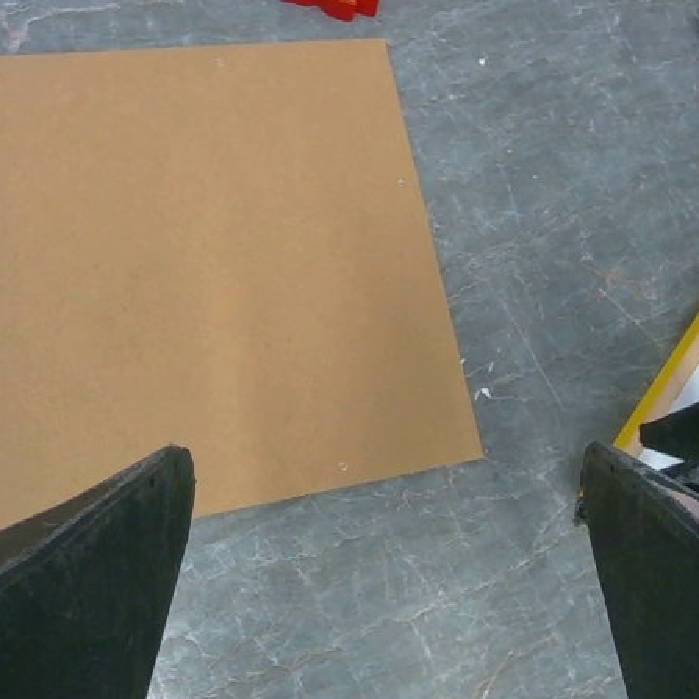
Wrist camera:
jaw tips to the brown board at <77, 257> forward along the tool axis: 9.1 inches
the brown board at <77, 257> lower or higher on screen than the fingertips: Higher
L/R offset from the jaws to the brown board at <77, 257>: Left by 7.3 inches
